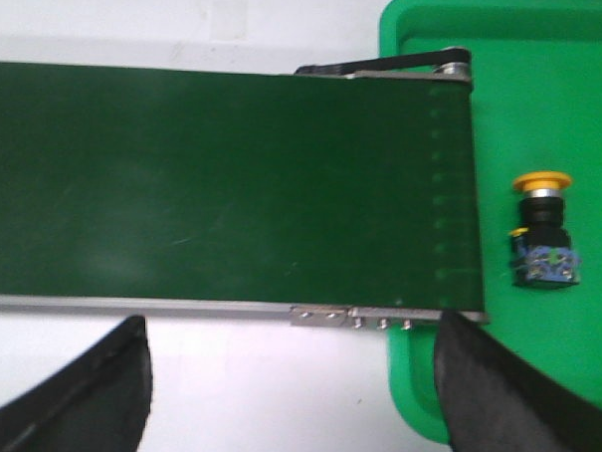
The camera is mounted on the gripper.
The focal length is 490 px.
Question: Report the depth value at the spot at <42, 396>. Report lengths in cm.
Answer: about 8.2 centimetres

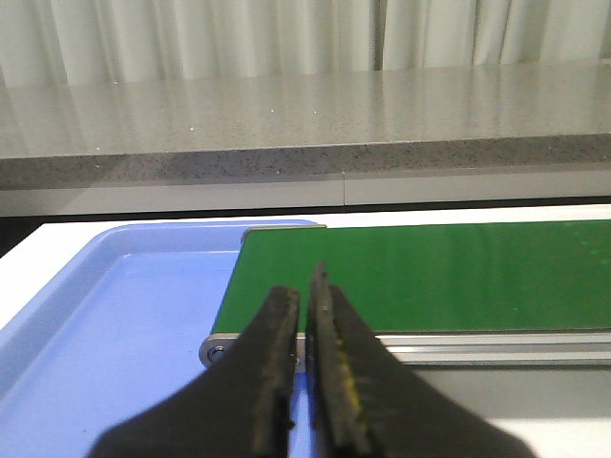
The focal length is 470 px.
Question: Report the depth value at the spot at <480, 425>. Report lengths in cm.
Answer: about 6.3 centimetres

